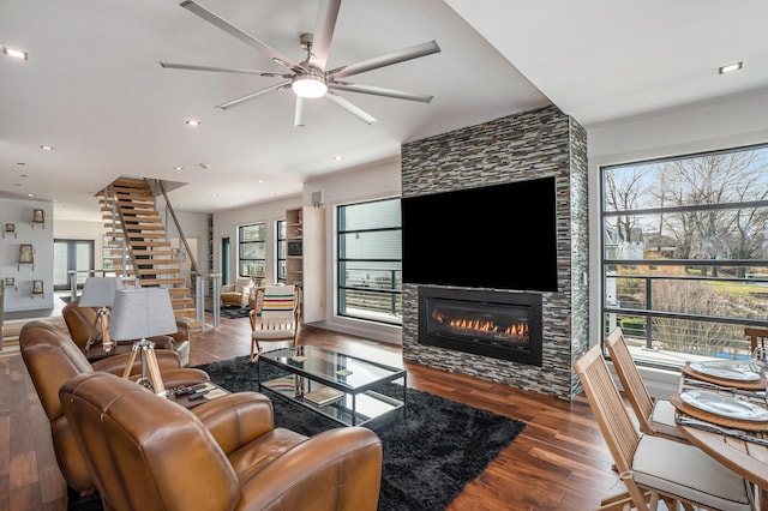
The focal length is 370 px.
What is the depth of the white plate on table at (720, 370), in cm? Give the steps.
Edges: (688, 366), (759, 377)
Real size across the line of sight ≈ 38.4 cm
Size in pixels = √((759 − 688)² + (377 − 366)²) = 72 px
Depth = focal length × real size / size in pixels = 370 × 38.4 / 72 = 197.3 cm
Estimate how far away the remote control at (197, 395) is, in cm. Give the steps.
Edges: (187, 397), (209, 392)
Real size across the line of sight ≈ 14.5 cm
Size in pixels = √((209 − 187)² + (397 − 392)²) = 23 px
Depth = focal length × real size / size in pixels = 370 × 14.5 / 23 = 233.3 cm
